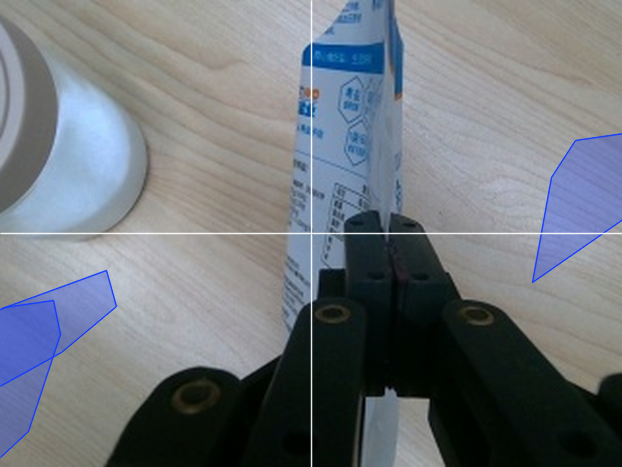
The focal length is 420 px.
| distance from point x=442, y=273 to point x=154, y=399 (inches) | 2.2 |
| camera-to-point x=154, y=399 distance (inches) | 2.3 |
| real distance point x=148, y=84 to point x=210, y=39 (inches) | 1.6 |
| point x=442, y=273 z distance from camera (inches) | 3.3 |
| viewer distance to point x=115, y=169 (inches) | 7.7 |
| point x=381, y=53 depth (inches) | 4.9 |
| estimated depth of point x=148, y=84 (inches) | 9.0 |
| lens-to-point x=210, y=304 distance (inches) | 8.6 |
